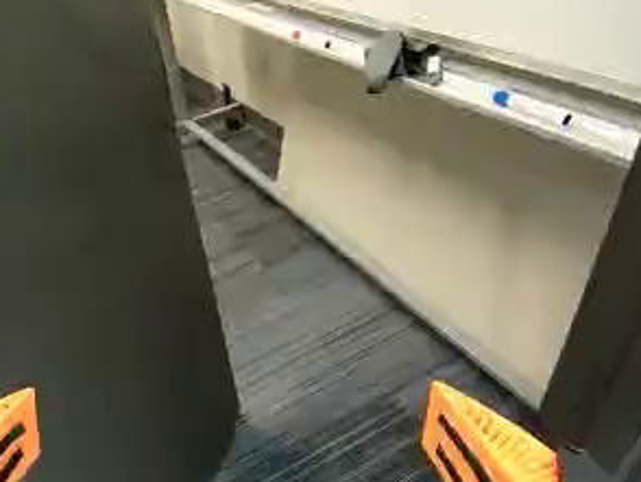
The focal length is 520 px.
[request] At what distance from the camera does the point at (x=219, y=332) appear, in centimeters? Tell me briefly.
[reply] Estimated at 101.5 cm.
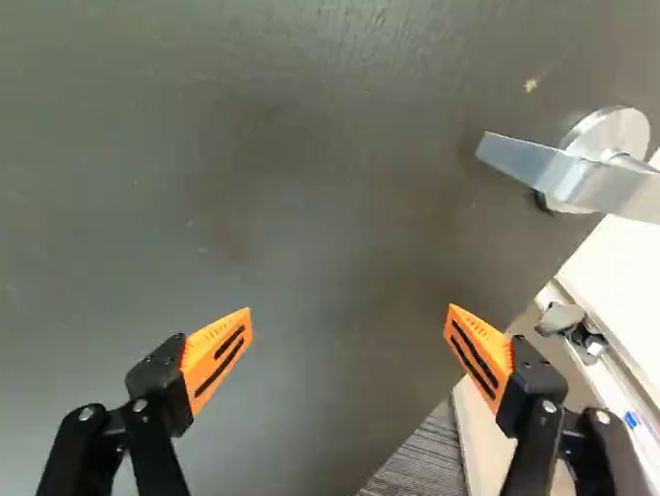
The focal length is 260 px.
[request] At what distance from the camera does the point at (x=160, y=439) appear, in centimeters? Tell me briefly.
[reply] Estimated at 9.3 cm.
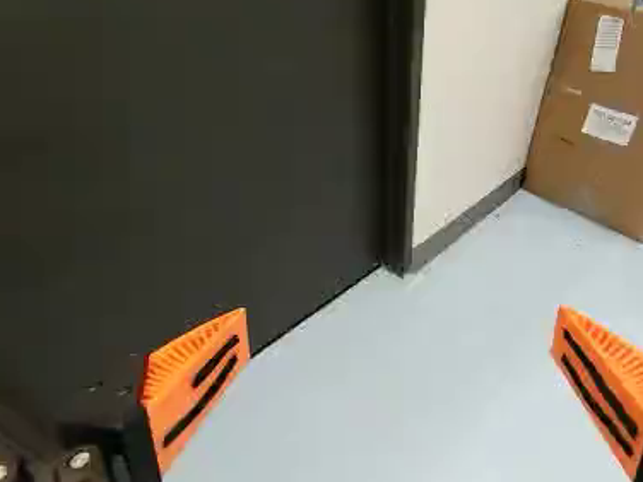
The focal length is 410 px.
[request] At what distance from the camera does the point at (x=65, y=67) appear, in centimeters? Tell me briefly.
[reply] Estimated at 62.0 cm.
